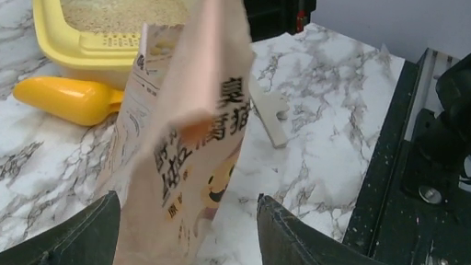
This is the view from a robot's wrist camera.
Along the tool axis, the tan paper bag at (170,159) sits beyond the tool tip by 6.1 cm.
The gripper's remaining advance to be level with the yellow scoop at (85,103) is 25.5 cm.
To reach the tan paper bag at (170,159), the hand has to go left.
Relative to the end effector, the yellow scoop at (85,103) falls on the left.
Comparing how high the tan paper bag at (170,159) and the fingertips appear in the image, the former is higher.
